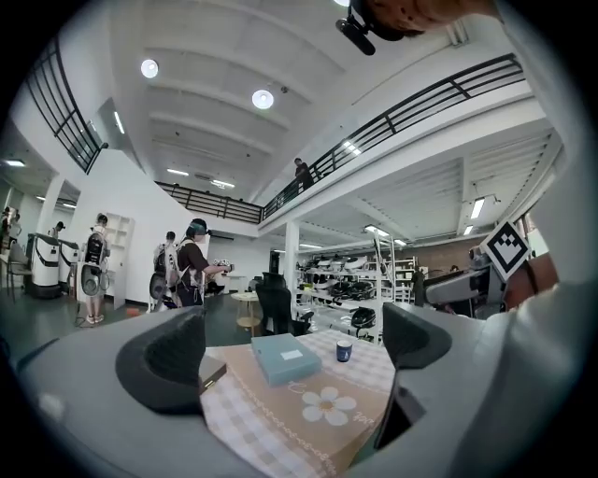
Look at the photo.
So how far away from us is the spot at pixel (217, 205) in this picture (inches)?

Around 184.4 in.

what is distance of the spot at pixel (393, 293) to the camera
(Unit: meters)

Roughly 1.843 m.

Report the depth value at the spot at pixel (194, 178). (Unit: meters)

6.315 m or so.

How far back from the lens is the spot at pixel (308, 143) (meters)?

That's 3.967 m.

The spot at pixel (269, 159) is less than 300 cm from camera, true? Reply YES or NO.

NO.

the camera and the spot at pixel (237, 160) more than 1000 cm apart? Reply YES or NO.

NO.

